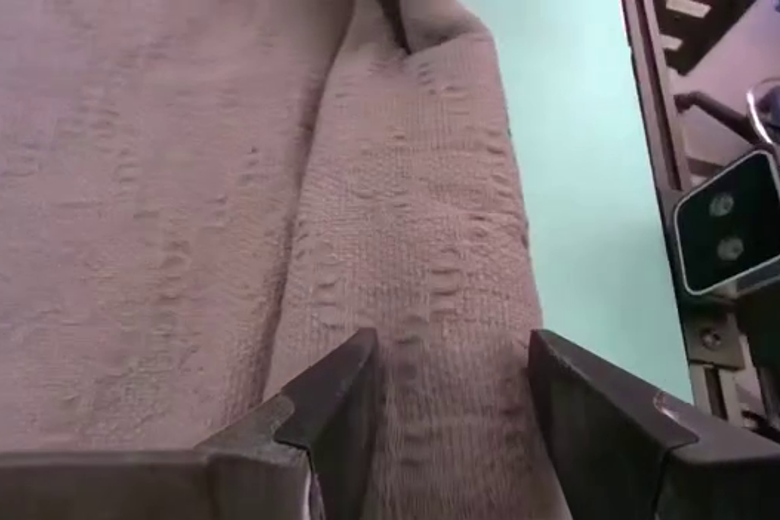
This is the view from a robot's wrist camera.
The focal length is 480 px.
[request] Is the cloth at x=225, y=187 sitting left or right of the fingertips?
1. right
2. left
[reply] 2
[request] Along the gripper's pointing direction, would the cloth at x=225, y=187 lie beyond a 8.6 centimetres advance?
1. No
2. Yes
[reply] 1
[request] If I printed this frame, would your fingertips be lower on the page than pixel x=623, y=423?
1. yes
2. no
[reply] 2
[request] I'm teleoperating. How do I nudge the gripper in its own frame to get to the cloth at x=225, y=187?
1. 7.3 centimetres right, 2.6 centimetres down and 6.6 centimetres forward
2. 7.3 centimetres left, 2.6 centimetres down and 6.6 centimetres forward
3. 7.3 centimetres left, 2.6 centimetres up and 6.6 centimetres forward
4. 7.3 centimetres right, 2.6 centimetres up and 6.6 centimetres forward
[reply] 3
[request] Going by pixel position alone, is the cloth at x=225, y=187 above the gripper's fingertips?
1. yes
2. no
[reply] 1
